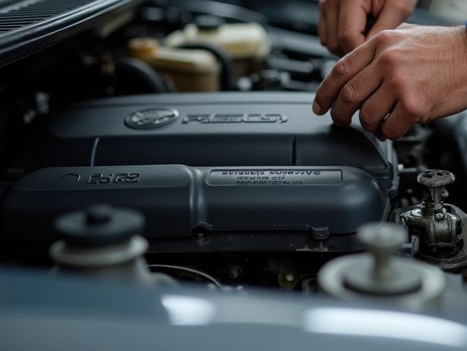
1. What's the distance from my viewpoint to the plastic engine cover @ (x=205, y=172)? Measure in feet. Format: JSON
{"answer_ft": 4.3}
